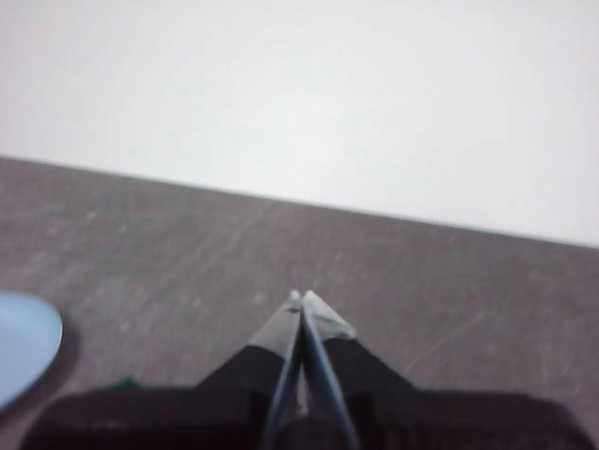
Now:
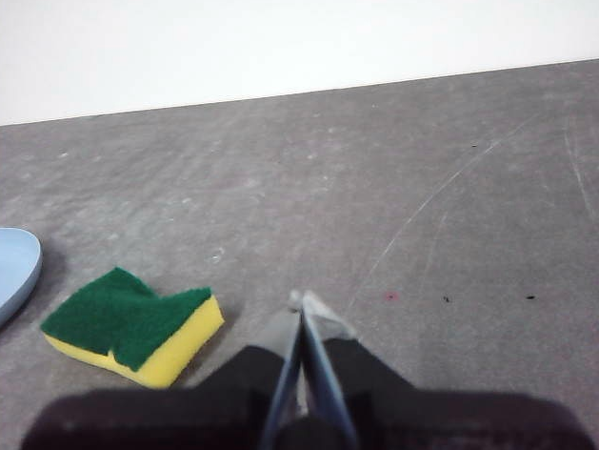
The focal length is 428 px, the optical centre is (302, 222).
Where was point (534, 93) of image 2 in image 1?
[522, 267]
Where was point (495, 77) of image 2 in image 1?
[491, 238]
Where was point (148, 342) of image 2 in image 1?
out of view
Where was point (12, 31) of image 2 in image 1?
[74, 88]
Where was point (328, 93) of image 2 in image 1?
[342, 212]
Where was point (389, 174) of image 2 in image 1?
[383, 323]
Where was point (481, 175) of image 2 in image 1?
[463, 348]
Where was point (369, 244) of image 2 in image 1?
hidden
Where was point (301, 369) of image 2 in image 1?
on the gripper
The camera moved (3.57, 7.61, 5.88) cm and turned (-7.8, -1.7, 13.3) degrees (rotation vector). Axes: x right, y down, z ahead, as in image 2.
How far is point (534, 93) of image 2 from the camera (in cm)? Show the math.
In image 1: (522, 267)
Lens distortion: small
Without the rotation = (522, 267) rotated by (7.8, 1.7, -13.3) degrees = (537, 155)
Parallax in y = 155 - 93 = 62 px
Pixels from centre = 155 - 222 = -67 px
Depth = (focal length · move down - pixels from centre · move ahead) / parallax = (428 · 7.61 - (-67) · 5.88) / 62 = (3257.08 - (-393.96)) / 62 = 3651.04 / 62 = 58.9 cm
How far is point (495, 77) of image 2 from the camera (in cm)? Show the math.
In image 1: (491, 238)
Lens distortion: small
Without the rotation = (491, 238) rotated by (7.8, 1.7, -13.3) degrees = (500, 133)
Parallax in y = 133 - 77 = 56 px
Pixels from centre = 133 - 222 = -89 px
Depth = (focal length · move down - pixels from centre · move ahead) / parallax = (428 · 7.61 - (-89) · 5.88) / 56 = (3257.08 - (-523.32)) / 56 = 3780.4 / 56 = 67.5 cm
